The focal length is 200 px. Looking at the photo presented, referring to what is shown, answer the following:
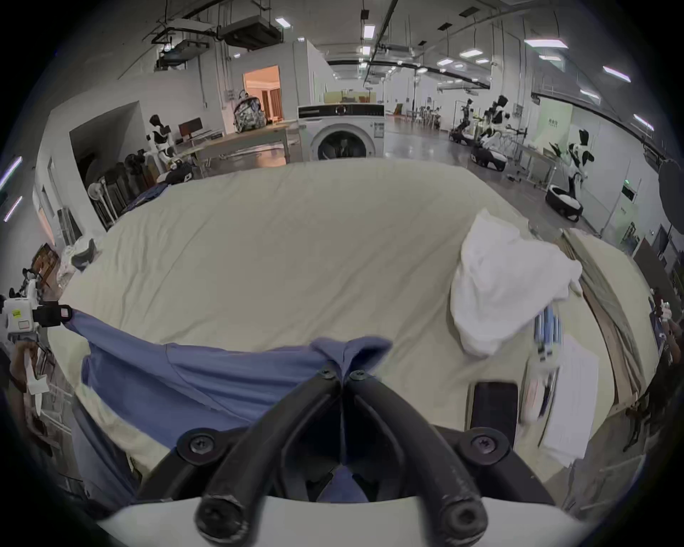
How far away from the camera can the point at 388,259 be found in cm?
37.5

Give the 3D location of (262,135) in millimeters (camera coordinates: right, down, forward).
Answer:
(-517, -898, 1051)

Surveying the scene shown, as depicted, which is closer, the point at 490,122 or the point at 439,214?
the point at 439,214

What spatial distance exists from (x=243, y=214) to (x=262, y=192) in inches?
5.83

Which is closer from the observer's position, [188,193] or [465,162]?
[188,193]

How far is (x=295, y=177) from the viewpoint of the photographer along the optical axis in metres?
0.70

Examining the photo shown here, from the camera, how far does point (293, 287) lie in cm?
34.5

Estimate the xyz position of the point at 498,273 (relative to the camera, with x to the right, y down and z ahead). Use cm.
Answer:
(29.2, 0.0, 30.5)

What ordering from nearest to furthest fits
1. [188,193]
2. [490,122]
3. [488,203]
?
[488,203] < [188,193] < [490,122]

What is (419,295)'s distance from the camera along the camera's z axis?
0.32 m

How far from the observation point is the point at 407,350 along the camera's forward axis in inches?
10.08

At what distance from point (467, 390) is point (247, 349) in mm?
318

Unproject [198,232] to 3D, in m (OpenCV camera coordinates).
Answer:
(-0.418, -0.121, 0.489)

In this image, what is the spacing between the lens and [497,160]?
2.68 metres

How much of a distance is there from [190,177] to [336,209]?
4063 millimetres

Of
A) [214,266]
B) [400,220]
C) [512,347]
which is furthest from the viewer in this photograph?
[400,220]

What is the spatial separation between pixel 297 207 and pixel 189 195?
63.4 cm

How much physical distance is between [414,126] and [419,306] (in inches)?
312.85

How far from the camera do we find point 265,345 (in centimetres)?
27.4

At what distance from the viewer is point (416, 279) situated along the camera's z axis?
1.111ft

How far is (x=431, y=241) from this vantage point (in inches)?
15.94

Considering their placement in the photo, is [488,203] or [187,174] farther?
[187,174]
